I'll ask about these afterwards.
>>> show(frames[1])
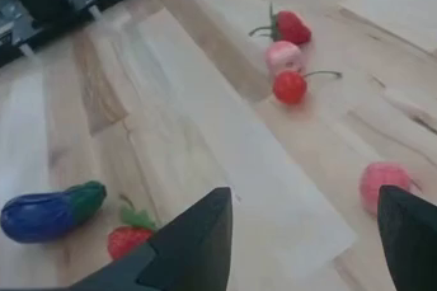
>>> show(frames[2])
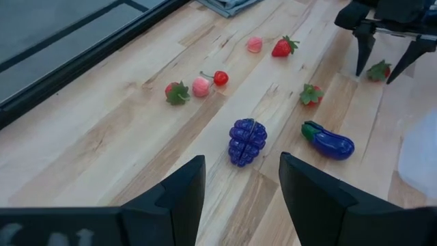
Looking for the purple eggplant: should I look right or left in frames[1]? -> Left
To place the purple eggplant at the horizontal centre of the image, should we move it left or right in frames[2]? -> Left
